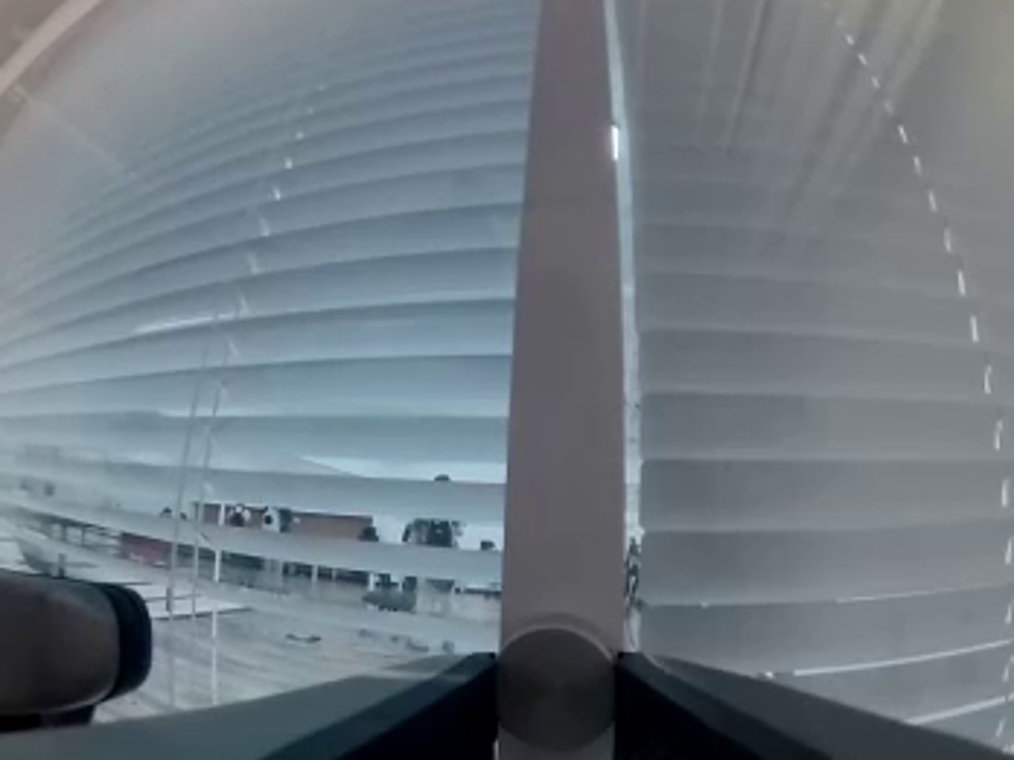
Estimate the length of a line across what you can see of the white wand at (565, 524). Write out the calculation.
Real span ≈ 3.0 cm
Endpoints: (506, 522), (623, 526)
Span in pixels = √((623 - 506)² + (526 - 522)²) = 117 px
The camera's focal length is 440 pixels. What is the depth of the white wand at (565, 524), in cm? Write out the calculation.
Depth = focal length × real span / span in pixels = 440 × 3.0 / 117 = 11.3 cm
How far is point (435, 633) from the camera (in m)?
0.146
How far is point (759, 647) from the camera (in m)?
0.129
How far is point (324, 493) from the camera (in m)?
0.161
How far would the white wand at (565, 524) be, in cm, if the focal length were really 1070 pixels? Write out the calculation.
Depth = focal length × real span / span in pixels = 1070 × 3.0 / 117 = 27.4 cm
